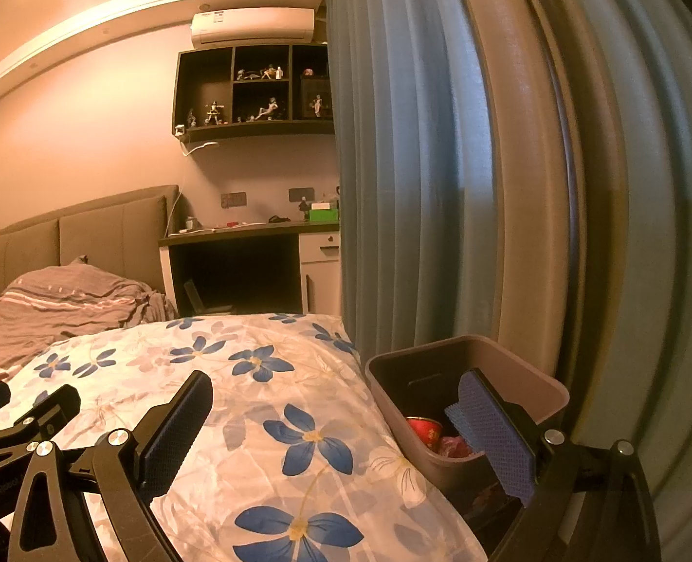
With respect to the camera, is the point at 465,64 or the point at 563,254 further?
the point at 465,64

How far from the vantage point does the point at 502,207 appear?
0.56 m

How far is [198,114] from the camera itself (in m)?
1.55

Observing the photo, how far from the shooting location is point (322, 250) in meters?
1.52

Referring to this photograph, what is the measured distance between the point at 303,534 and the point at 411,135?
0.89 m

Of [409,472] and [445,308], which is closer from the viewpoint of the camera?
[409,472]

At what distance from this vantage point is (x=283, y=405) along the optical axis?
336mm

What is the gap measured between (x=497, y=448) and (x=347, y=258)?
1.35 metres

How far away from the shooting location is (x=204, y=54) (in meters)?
1.32

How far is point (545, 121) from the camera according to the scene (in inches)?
13.46

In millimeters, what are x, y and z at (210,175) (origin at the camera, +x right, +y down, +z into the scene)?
(-884, -707, 1767)

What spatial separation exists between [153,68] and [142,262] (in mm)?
1423

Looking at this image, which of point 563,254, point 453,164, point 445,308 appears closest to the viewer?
point 563,254

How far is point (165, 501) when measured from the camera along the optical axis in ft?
0.58

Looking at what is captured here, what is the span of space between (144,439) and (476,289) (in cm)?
71.9

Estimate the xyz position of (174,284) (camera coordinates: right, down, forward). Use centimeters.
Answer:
(-88.3, 1.1, 138.3)

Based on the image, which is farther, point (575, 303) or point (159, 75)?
point (159, 75)

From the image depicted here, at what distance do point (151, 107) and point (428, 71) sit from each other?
1872 millimetres

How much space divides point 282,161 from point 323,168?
28.5cm

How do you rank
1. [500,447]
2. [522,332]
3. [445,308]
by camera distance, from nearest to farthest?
1. [500,447]
2. [522,332]
3. [445,308]

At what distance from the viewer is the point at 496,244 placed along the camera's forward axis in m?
0.60

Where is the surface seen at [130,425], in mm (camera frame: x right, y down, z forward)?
(-246, 164, 250)

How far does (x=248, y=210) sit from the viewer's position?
1911 mm
